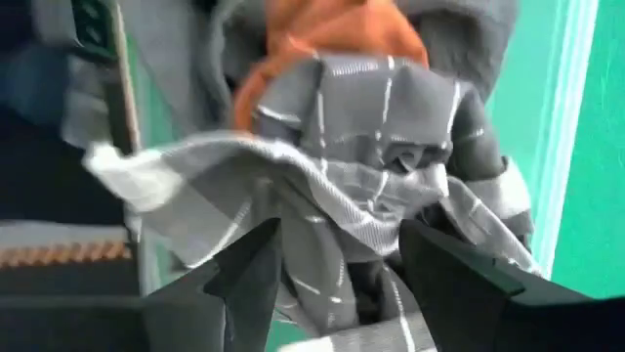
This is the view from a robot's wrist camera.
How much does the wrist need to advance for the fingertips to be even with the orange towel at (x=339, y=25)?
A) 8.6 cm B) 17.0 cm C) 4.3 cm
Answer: C
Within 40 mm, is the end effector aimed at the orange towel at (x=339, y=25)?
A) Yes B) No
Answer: B
